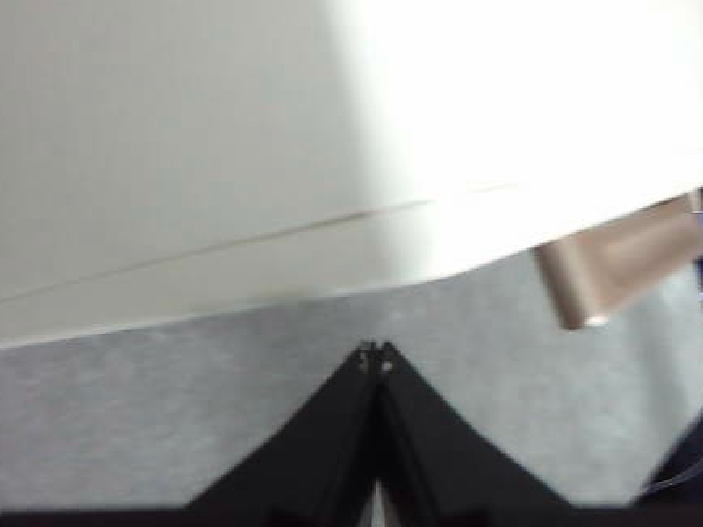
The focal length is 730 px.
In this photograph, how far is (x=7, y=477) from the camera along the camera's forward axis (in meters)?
0.26

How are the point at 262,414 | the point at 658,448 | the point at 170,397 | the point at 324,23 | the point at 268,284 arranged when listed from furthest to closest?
the point at 658,448 > the point at 262,414 > the point at 170,397 > the point at 268,284 > the point at 324,23

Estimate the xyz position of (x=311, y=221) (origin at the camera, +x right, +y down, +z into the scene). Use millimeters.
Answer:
(-7, -7, 126)

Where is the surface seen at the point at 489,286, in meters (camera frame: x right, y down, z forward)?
(0.101, 0.017, 0.537)

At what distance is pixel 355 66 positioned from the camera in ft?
0.38

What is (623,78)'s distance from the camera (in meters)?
0.19

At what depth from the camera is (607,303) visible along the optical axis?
180mm

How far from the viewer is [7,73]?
0.17 meters

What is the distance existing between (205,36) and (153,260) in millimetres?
48

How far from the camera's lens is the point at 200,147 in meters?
0.14

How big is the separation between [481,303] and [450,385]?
0.07 metres

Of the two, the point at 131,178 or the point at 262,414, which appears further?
the point at 262,414

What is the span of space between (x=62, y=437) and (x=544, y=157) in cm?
21.4

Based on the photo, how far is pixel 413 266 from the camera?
119 mm

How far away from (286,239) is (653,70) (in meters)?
0.14

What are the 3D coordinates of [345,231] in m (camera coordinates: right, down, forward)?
(-0.001, -0.005, 0.122)

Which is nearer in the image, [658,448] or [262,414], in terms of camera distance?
[262,414]

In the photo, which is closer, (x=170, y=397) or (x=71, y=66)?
(x=71, y=66)

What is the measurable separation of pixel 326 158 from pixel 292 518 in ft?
0.22

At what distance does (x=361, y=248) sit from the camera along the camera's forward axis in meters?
0.12

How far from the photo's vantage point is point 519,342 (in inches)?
21.89

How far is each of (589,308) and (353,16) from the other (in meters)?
0.10

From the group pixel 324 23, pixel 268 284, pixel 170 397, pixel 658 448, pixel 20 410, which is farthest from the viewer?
pixel 658 448
